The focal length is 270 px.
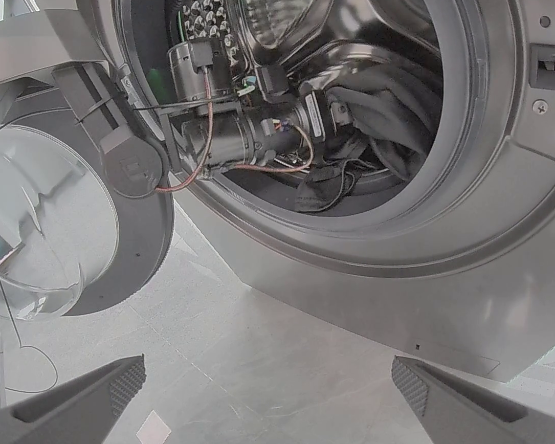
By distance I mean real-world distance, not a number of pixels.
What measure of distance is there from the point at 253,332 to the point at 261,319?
3.4cm

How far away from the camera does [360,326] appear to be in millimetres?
438

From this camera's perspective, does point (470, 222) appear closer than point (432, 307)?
Yes

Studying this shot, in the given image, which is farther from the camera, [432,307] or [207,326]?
[207,326]

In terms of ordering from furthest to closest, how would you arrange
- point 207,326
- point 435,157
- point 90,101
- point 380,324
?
point 207,326 → point 380,324 → point 90,101 → point 435,157

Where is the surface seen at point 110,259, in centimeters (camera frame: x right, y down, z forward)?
(-27.1, 6.0, 38.1)

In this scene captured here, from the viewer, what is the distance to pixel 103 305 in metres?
0.427

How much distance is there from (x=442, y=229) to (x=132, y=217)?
0.377 metres

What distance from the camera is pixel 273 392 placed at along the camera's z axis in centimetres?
45.8

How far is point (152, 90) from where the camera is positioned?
10.28 inches

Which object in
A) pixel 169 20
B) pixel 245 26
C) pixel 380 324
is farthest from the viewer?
pixel 245 26

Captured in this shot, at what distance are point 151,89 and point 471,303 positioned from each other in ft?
1.327

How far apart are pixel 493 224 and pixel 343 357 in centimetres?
39.7

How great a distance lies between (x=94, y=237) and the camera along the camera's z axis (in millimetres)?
347

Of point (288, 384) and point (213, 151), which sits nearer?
point (213, 151)

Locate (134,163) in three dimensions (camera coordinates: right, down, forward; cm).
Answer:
(-11.9, -5.0, 20.1)

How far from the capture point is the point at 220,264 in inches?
30.11

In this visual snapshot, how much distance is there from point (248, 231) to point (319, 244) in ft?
0.396

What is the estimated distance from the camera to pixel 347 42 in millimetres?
375

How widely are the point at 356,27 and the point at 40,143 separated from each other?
0.471 meters

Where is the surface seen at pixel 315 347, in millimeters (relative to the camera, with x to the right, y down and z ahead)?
(78, 249, 495)

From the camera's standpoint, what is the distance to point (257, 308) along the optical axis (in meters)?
0.611

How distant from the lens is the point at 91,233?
340 mm
